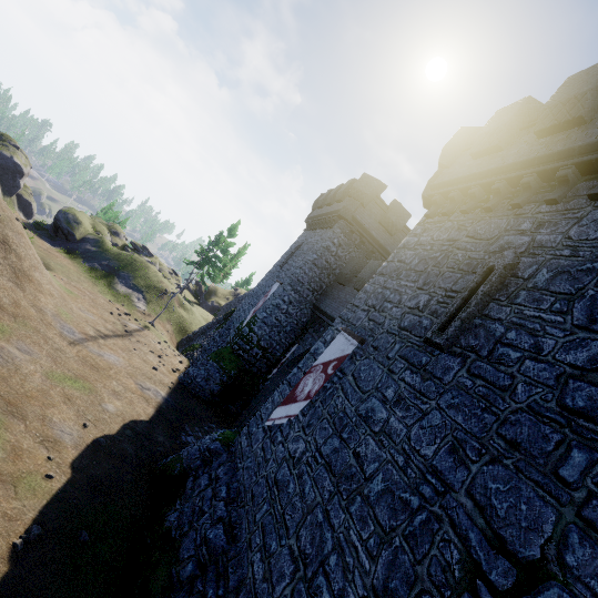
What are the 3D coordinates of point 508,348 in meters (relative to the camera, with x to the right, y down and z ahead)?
(3.69, 0.87, 6.04)

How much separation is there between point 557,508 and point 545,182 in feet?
24.6

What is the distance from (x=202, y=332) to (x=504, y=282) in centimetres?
2763

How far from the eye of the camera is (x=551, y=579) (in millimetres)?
3783

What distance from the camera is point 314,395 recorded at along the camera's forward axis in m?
10.2

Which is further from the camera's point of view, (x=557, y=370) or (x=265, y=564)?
(x=265, y=564)

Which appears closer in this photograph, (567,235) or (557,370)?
(557,370)

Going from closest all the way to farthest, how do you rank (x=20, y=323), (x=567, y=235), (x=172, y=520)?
(x=567, y=235), (x=172, y=520), (x=20, y=323)

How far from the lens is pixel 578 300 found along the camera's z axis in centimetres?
557

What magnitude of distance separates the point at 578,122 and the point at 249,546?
486 inches

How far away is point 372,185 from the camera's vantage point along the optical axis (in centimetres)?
2198

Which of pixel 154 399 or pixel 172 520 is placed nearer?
pixel 172 520

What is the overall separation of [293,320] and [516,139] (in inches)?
633

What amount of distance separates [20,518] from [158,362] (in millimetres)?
13464

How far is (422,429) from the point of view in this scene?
21.0 ft

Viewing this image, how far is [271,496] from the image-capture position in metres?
8.76

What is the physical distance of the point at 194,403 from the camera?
20.0 m

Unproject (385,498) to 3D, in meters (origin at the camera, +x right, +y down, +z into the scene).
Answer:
(1.49, 3.39, 6.08)

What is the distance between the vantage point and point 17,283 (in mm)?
16831

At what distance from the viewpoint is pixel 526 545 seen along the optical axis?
4.08m

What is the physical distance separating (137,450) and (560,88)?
17389mm

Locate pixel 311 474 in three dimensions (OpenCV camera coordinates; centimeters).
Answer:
(30, 393, 811)

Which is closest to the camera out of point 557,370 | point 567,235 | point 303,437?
point 557,370
